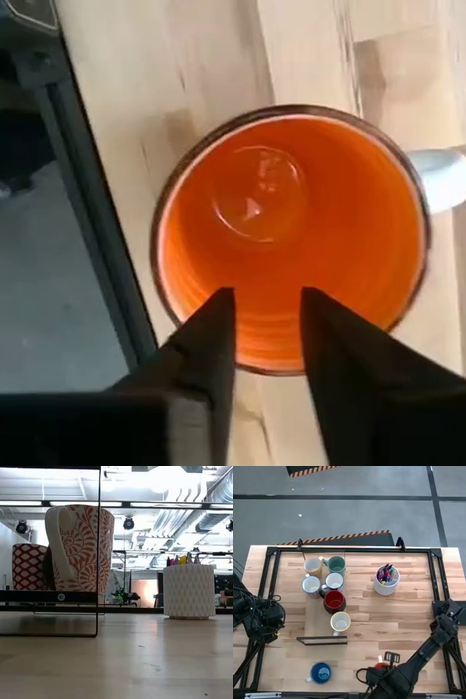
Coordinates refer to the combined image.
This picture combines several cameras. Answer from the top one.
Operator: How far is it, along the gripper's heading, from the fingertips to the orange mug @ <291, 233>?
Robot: Only counting the approach direction, the orange mug @ <291, 233> is forward of the fingertip plane by 11.4 cm.
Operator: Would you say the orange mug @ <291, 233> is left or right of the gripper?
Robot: The orange mug @ <291, 233> lies to the gripper's right.
